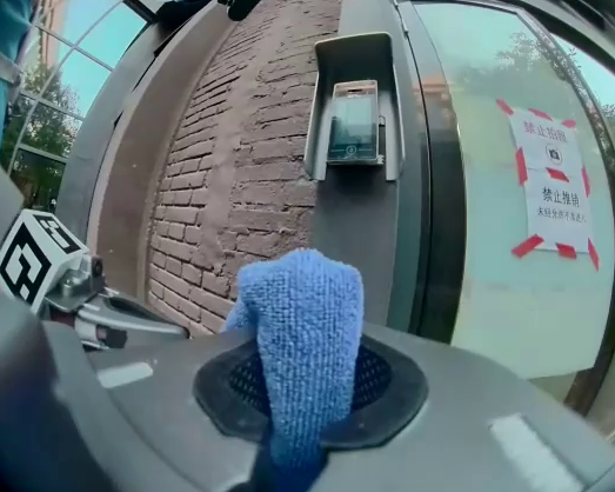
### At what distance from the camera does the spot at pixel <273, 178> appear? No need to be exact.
0.44 metres

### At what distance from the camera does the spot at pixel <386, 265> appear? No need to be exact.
0.23 metres

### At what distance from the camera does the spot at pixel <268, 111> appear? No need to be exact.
0.46 metres

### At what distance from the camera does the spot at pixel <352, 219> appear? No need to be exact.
0.25 metres

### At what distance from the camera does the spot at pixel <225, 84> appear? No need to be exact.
0.57 metres

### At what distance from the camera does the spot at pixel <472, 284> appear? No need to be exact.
0.31 metres

